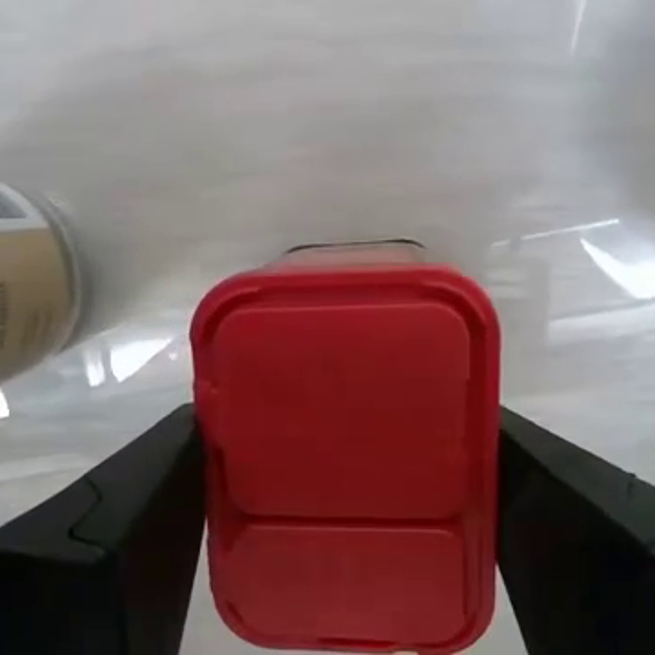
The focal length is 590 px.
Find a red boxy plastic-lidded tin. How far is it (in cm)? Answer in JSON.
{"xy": [346, 477], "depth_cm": 8.8}
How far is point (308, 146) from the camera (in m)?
0.162
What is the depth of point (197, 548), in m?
0.094
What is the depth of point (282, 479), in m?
0.089
